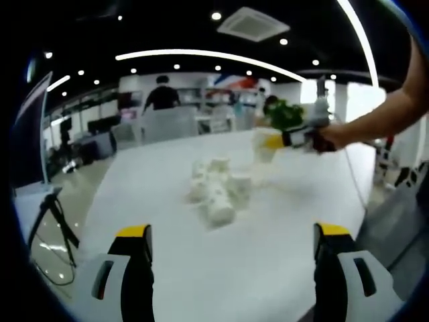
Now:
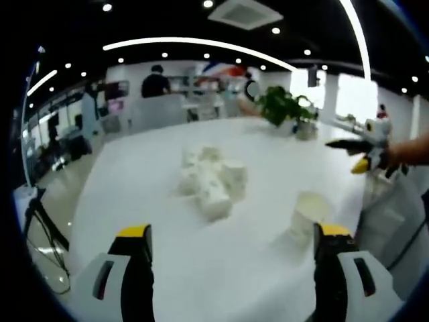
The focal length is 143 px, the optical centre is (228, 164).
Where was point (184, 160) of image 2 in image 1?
[194, 171]
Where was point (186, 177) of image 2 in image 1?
[195, 186]
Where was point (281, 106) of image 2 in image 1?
[289, 120]
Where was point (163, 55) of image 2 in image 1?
[175, 67]
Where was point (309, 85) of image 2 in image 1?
[318, 96]
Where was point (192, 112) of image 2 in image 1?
[204, 124]
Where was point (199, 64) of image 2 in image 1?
[210, 76]
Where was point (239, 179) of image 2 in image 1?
[243, 189]
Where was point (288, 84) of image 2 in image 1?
[298, 95]
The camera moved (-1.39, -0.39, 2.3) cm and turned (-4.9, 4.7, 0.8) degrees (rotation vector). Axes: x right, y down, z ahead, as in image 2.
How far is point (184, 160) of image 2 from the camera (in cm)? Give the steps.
In image 1: (194, 171)
Lens distortion: small
Corrected for the turn = (194, 171) rotated by (4.9, -4.7, -0.8) degrees = (181, 159)
Parallax in x = 181 - 184 = -3 px, too small to triangulate
Estimated depth ≈ 39.3 cm
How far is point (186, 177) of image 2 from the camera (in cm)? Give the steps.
In image 1: (195, 186)
Lens distortion: small
Corrected for the turn = (195, 186) rotated by (4.9, -4.7, -0.8) degrees = (183, 175)
Parallax in x = 183 - 186 = -3 px, too small to triangulate
Estimated depth ≈ 32.5 cm
